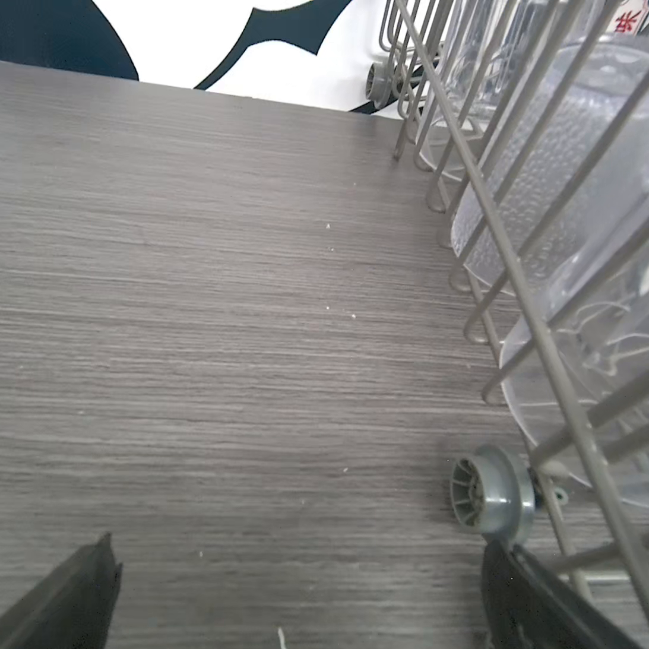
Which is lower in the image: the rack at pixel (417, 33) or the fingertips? In the image, the fingertips appear lower than the rack at pixel (417, 33).
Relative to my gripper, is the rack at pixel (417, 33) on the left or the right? Right, judging by the image.
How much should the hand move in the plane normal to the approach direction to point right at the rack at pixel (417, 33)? You'd move 0.098 m to the right and 0.149 m up.
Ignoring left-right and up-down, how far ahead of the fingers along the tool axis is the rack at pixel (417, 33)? 0.317 m from the fingertips.
